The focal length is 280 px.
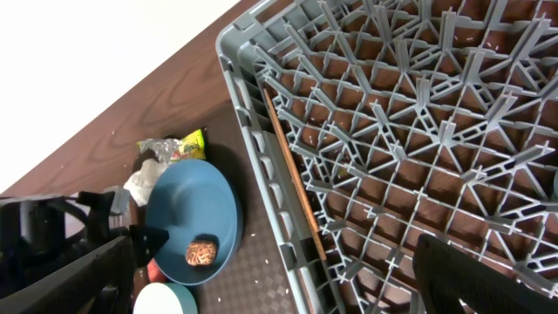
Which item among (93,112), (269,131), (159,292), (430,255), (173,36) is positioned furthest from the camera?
(93,112)

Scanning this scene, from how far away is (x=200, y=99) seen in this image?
563 millimetres

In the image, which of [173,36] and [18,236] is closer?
[18,236]

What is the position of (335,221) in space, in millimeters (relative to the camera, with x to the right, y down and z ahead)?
(81, 91, 387)

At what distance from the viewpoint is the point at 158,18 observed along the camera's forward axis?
21.03 inches

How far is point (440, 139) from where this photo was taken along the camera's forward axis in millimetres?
337

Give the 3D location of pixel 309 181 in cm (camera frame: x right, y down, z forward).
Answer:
(4.8, 3.8, 40.5)

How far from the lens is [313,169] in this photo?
41.8 cm

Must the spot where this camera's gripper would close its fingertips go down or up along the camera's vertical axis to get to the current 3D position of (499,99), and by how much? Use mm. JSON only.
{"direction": "up", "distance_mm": 89}

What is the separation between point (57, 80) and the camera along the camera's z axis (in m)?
0.588

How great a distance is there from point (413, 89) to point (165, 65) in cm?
51.6

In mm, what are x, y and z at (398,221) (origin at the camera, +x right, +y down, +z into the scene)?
(156, 83, 358)

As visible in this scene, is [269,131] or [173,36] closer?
[269,131]

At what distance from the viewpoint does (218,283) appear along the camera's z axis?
473 millimetres

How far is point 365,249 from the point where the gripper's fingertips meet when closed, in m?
0.312

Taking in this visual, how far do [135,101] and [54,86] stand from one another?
15.8cm

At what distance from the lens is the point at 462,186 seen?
325mm

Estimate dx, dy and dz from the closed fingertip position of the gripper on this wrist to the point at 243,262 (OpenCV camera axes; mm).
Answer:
(-53, 137, 362)

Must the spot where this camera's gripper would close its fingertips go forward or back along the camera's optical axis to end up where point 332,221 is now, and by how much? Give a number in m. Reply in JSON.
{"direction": "forward", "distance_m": 0.292}

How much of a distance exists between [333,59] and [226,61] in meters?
0.162

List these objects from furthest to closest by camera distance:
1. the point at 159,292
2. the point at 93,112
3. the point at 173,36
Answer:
1. the point at 93,112
2. the point at 173,36
3. the point at 159,292

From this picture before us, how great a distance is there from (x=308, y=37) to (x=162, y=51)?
1.100ft

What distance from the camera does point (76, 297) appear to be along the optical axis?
0.202ft

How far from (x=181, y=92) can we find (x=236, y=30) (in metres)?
0.223

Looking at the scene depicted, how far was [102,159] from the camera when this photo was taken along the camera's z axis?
68.6 centimetres

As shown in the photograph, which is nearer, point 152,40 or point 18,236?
point 18,236

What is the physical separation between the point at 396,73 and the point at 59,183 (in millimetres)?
859
